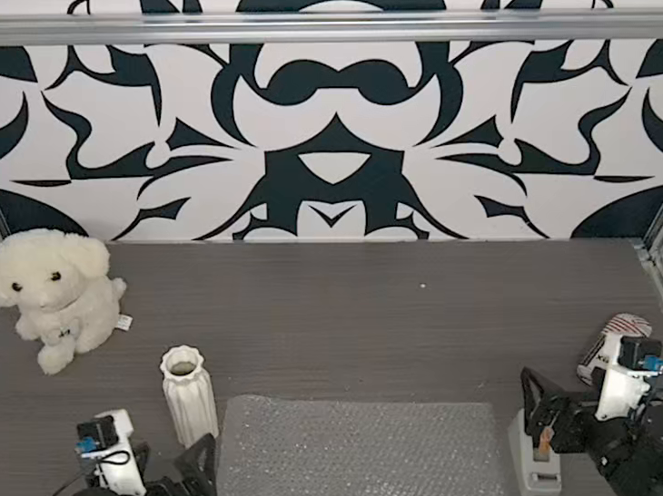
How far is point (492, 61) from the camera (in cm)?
100.4
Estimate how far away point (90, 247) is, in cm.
96.9
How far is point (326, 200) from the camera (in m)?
1.205
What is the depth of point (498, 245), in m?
1.267
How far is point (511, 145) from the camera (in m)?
1.127
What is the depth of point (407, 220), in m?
1.244
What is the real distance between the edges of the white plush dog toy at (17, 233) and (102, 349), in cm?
22.2
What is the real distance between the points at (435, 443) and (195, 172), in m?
0.587
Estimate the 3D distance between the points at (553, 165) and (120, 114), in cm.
71.3
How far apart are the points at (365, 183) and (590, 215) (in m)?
0.413
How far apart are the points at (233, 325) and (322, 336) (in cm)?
14.5
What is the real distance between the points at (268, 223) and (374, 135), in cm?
26.0
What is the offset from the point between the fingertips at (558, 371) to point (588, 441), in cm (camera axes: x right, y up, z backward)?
-0.3, -6.5, 9.5
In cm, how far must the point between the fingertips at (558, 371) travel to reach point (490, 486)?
21.5
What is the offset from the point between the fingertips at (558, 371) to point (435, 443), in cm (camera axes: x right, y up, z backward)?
-11.1, -11.8, -17.3
